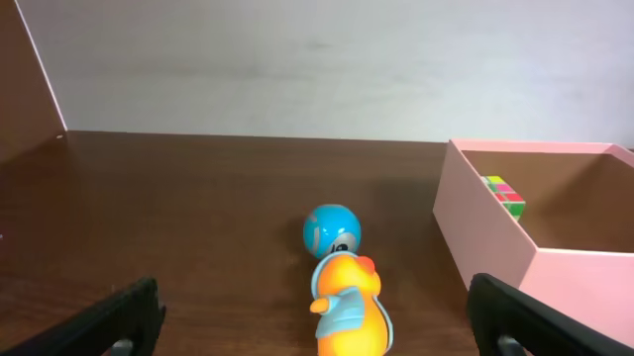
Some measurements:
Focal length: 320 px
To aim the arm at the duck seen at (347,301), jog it 2.3 centimeters right and 11.5 centimeters down.
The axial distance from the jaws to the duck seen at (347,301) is 10.4 centimeters.
